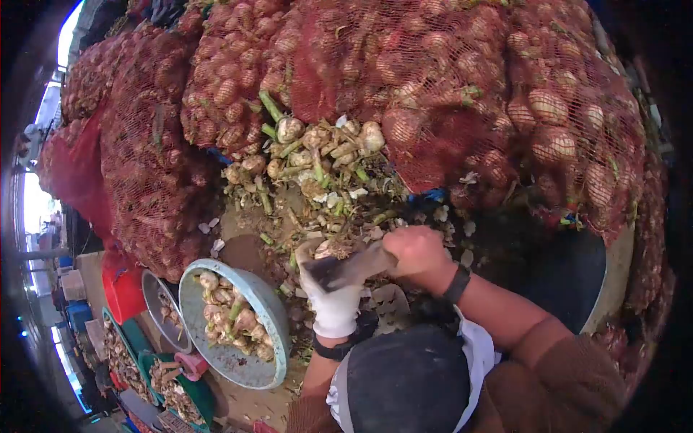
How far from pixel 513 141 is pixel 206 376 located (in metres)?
1.317

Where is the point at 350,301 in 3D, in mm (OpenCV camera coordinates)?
(9, 104, 267)

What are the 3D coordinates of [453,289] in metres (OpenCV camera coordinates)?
(0.150, 0.095, 0.264)

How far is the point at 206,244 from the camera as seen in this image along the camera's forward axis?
614mm

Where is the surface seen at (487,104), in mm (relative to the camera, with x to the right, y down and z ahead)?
(228, -181, 259)

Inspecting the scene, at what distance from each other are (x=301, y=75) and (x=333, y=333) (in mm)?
459

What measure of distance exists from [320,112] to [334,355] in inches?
16.99

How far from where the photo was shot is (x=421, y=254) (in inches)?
10.87

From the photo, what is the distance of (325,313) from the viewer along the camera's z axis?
26.9 centimetres

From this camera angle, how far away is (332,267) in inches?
10.22

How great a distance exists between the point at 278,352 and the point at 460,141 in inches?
20.23

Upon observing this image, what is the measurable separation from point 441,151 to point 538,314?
0.936 feet

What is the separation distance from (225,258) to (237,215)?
0.147 m

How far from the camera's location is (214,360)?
51.0 centimetres

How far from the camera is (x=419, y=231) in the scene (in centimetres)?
28.9

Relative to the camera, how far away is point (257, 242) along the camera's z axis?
595mm

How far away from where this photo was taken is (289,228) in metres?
0.561

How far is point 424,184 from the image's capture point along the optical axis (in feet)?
1.306
